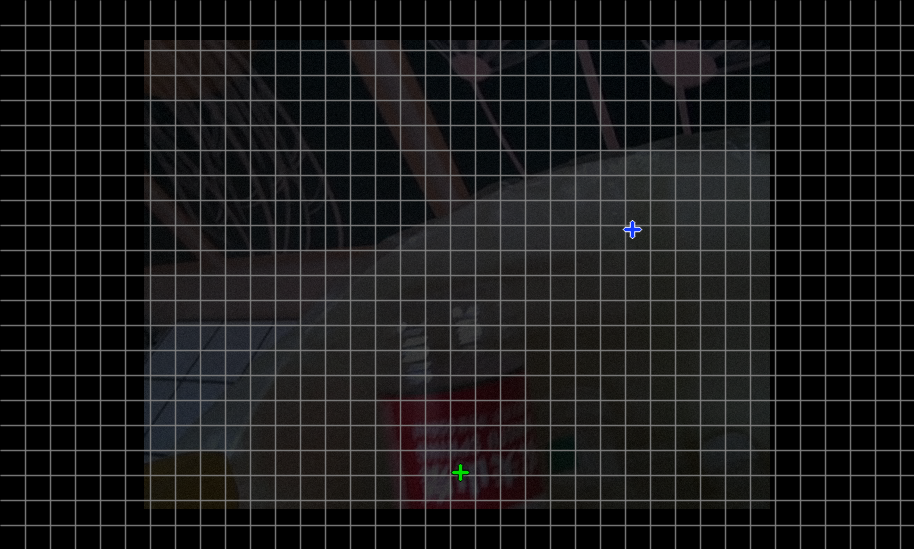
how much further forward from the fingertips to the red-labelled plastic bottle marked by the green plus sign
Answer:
Approx. 8.0 cm.
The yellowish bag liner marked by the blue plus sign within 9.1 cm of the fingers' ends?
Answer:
Nope.
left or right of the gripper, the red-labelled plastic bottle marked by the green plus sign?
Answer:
Left.
